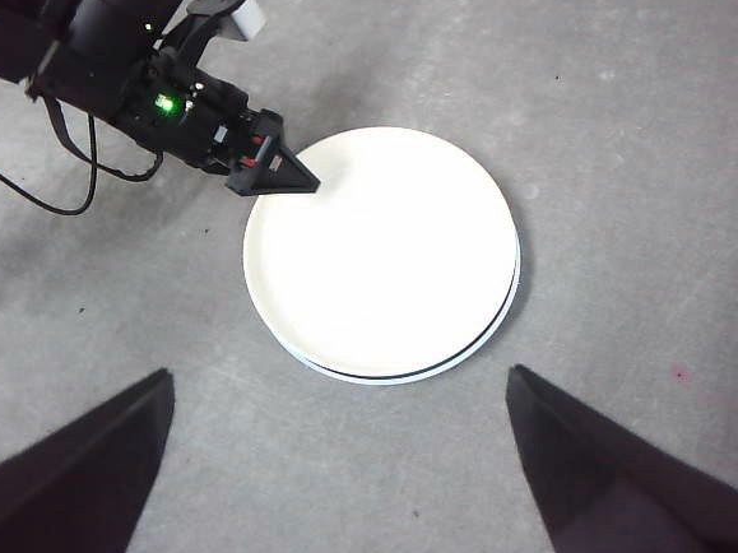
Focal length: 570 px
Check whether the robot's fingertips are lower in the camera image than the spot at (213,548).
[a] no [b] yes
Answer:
a
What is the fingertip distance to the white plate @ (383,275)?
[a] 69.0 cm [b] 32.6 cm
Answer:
b
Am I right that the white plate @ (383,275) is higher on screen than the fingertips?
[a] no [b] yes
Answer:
b
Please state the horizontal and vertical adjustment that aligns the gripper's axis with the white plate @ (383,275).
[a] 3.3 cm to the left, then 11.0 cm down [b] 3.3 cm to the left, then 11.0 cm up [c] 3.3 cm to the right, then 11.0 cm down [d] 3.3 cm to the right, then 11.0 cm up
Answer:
c
